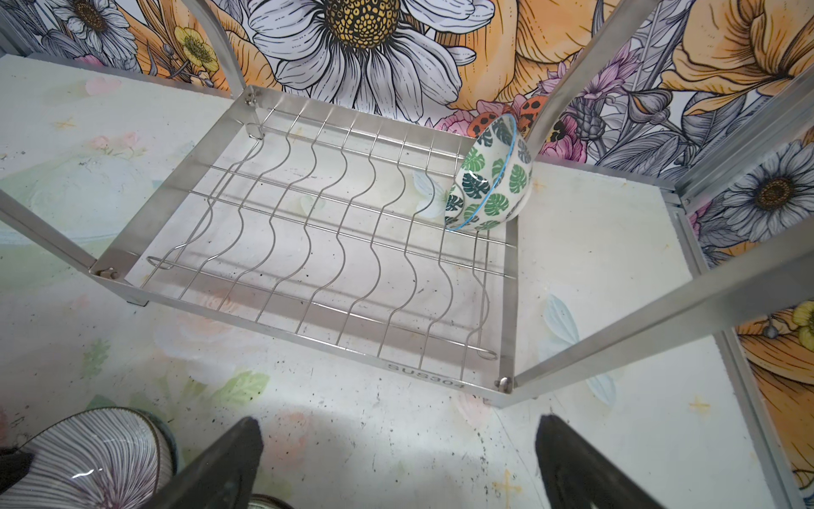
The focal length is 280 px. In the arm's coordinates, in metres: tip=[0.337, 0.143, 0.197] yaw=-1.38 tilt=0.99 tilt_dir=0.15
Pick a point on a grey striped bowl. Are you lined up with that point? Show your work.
Grey striped bowl: pixel (103, 462)
Going straight down, the gripper lands at: (382, 440)
Gap right in the picture ≈ -0.197 m
Gap up in the picture ≈ -0.012 m
Picture right, in the arm's axes = (cos(yaw), sin(yaw)) = (cos(-1.38), sin(-1.38)) = (0.190, -0.982)
Picture up, in the arm's axes = (-sin(yaw), cos(yaw)) = (0.982, 0.190)
Move = gap right · picture right + gap up · picture up = -0.197 · (0.190, -0.982) + (-0.012) · (0.982, 0.190) = (-0.049, 0.191) m
Target = tip + move = (0.337, 0.143) + (-0.049, 0.191) = (0.288, 0.334) m
Distance to move = √((-0.049)² + 0.191²) = 0.197 m
Lined up (within 0.02 m)? 0.197 ≥ 0.02, so no
